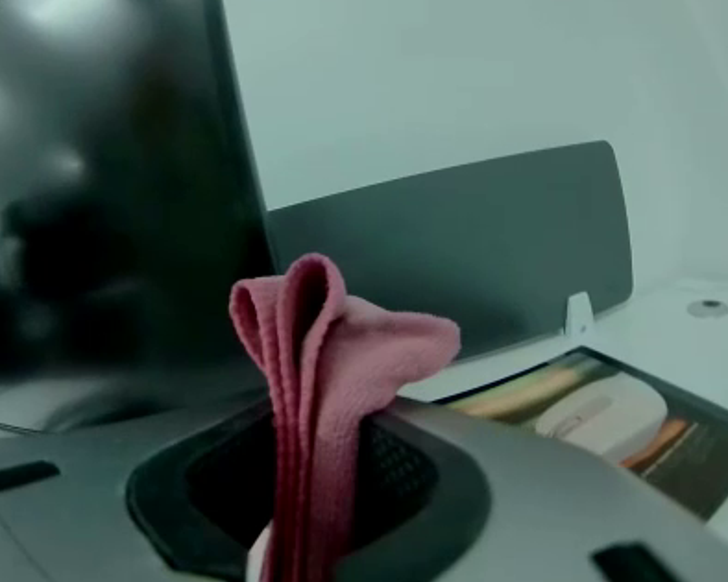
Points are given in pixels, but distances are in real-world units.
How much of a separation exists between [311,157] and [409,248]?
197mm

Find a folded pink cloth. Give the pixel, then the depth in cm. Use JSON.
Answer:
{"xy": [327, 340], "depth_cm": 9.6}

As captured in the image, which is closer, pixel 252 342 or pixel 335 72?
pixel 252 342

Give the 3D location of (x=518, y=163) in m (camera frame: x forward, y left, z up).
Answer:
(0.363, -0.228, 0.175)

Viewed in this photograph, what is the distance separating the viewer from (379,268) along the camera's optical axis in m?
0.372

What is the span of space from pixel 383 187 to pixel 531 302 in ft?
0.896

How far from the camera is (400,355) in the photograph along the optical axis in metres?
0.095

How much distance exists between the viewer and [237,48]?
33.6 centimetres

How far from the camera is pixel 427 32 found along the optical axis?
1.160 feet

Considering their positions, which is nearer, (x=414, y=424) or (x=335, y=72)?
(x=414, y=424)

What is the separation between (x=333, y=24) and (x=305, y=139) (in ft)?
0.721

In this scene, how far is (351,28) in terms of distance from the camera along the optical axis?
1.131 ft

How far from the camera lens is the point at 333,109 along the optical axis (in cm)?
36.9

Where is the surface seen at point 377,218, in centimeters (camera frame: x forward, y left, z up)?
(36.0, -2.0, 9.4)

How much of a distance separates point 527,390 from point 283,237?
342mm

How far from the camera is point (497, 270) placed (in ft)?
1.267

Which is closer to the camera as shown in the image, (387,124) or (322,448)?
(322,448)

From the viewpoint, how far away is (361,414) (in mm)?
85
